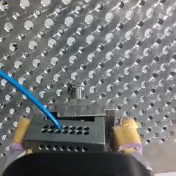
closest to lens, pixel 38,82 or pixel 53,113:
Pixel 53,113
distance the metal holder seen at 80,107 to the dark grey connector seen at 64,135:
2 cm
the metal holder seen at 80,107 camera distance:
13 cm
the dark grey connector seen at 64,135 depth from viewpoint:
11 cm
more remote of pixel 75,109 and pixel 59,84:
Pixel 59,84
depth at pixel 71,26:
22 cm
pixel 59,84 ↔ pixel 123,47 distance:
8 cm
